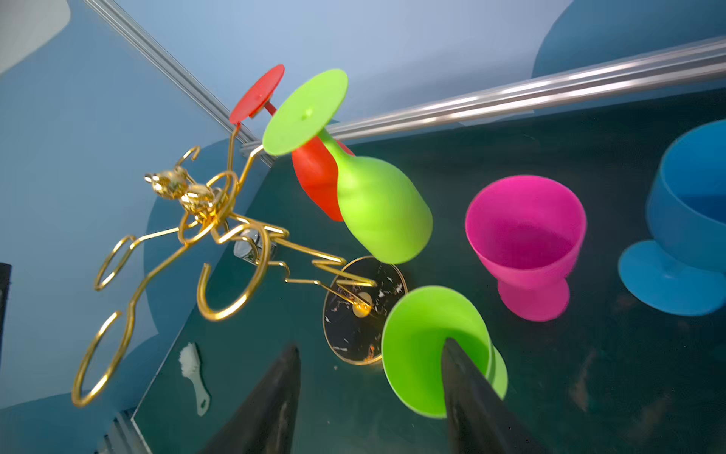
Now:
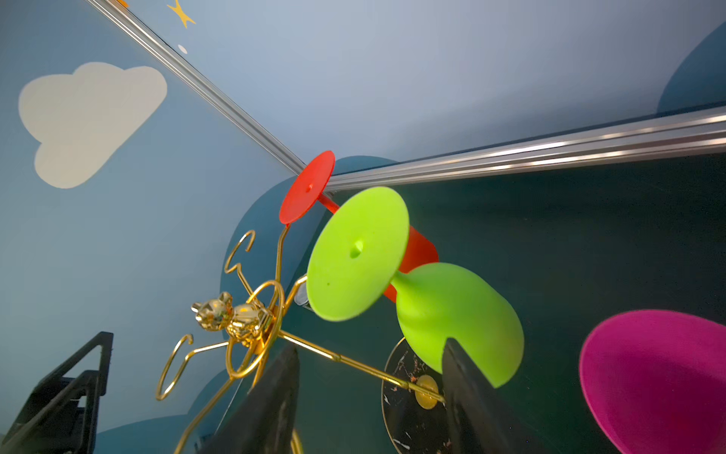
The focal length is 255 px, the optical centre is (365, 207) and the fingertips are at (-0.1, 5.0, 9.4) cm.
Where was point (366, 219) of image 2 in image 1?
[313, 96]
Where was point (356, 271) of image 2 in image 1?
[304, 127]
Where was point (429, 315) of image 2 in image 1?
[363, 183]
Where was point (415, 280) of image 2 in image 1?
[354, 158]
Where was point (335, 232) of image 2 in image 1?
[289, 110]
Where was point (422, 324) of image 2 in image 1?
[358, 191]
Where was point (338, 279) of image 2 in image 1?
[290, 134]
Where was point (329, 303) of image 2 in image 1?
[283, 148]
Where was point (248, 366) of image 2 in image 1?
[203, 231]
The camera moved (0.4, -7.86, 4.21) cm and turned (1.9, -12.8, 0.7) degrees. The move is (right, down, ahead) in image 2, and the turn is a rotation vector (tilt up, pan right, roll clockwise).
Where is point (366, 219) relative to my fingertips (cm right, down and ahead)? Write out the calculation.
Match in image 1: (313, 96)
Lens distortion: small, but non-square pixels can throw off triangulation
Depth by eye ~ 15.4 cm
Right of the camera = (x - centre x) * depth / focal length = (366 - 365) * 15.4 / 255 = 0.1 cm
Down from the camera = (y - centre y) * depth / focal length = (219 - 207) * 15.4 / 255 = 0.7 cm
From the fingertips = (right, down, depth) - fingertips = (0.1, 0.7, 15.4) - (-0.1, 5.0, 9.4) = (0.2, -4.3, 6.0) cm
Is that point where the fingertips would close? no
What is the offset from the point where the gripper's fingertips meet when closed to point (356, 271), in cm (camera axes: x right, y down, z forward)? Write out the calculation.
Match in image 1: (304, 127)
Lens distortion: small
Without the rotation = (304, 127) rotated by (-1.9, 12.8, -0.7) degrees = (362, 139)
Parallax in y = 139 - 271 = -132 px
Pixels from centre = 139 - 207 = -68 px
Depth = (focal length * move down - pixels from centre * move ahead) / parallax = (255 * (-7.86) - (-68) * 4.21) / (-132) = (-2004.3 - (-286.28)) / (-132) = -1718.02 / (-132) = 13.0 cm
Right of the camera ~ -0.5 cm
Down from the camera ~ 3.1 cm
From the fingertips = (right, down, depth) - fingertips = (-0.5, 3.1, 13.0) - (-0.1, 5.0, 9.4) = (-0.4, -1.9, 3.6) cm
Is that point where the fingertips would close? no
